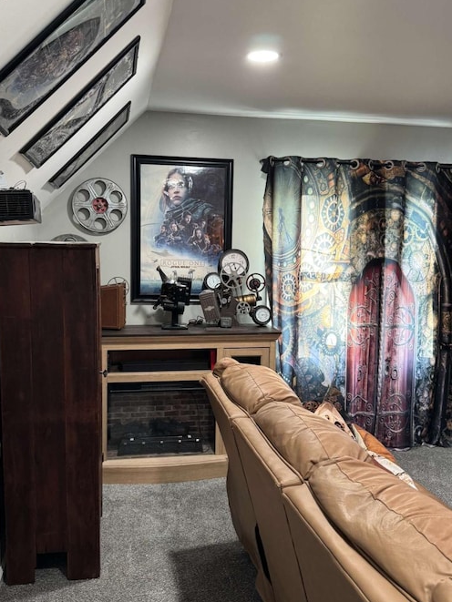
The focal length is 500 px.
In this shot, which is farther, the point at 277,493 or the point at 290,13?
the point at 290,13

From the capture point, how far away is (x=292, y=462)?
1.56 metres

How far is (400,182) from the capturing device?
4.07 metres

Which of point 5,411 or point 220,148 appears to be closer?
point 5,411

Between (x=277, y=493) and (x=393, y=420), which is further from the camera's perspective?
(x=393, y=420)

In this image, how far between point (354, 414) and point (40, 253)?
9.48 ft

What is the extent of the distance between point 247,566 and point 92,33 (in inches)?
95.9

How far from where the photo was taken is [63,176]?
3.01 metres

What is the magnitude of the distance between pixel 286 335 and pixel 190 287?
2.84 ft

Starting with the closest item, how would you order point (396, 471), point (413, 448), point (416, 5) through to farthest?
point (416, 5) < point (396, 471) < point (413, 448)

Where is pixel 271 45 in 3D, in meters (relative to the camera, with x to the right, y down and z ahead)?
(0.22, -1.25, 2.46)

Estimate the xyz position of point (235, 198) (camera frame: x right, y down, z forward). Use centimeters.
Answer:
(7, -80, 396)

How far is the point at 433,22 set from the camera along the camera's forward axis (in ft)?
7.24

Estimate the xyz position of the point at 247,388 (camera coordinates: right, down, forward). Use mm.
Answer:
(88, 362, 2097)

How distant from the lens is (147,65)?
2583mm

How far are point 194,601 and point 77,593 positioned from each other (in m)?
0.54

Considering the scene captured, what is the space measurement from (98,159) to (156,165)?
0.42 metres

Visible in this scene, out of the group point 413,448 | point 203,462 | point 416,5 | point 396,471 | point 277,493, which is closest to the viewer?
point 277,493

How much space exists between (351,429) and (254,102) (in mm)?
2276

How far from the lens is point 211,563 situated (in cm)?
255

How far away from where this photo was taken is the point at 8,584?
235 cm

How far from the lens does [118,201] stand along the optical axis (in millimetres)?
3741

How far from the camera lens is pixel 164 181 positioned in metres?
3.80
